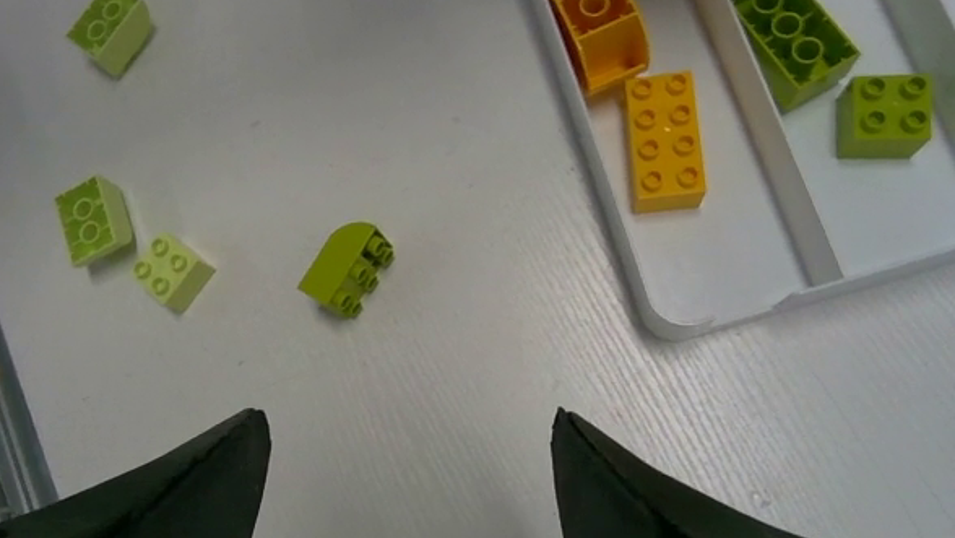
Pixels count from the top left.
- Seen by the camera, which item is not farther right, the square green lego @ (95, 215) or the lime green lego @ (343, 273)?
= the square green lego
- Which way, right or left in the image, would the lime green lego @ (343, 273) be shoved if the square green lego @ (95, 215) were pushed straight into it?
= right
